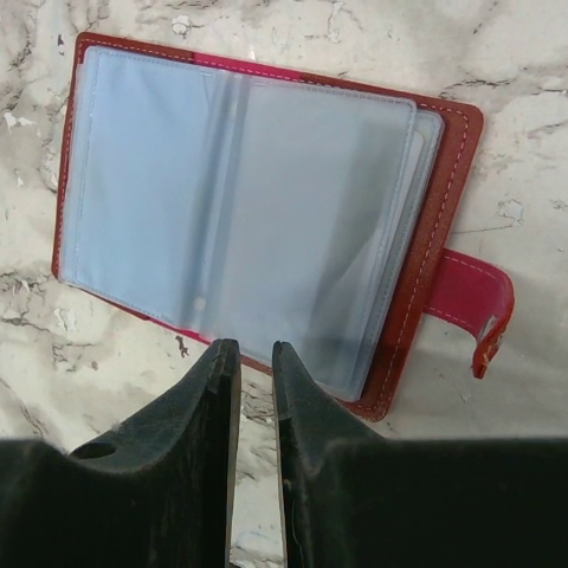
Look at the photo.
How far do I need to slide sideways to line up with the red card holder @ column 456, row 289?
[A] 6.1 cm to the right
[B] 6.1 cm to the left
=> A
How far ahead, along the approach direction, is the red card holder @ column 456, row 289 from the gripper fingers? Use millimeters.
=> 18 mm
